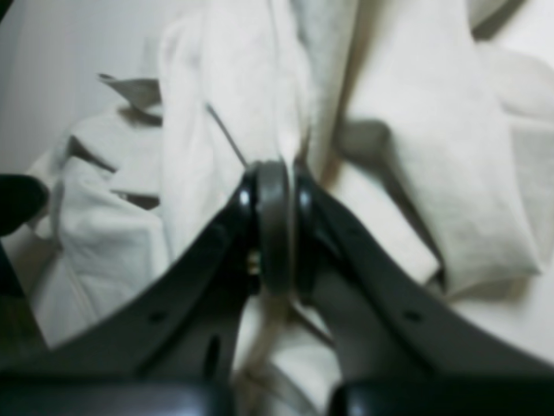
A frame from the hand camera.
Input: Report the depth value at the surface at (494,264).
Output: 11.2 cm
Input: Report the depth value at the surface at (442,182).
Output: 11.3 cm
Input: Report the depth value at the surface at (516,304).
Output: 13.0 cm
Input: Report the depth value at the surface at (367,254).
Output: 7.5 cm
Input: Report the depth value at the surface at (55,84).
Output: 29.7 cm
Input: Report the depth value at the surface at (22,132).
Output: 30.7 cm
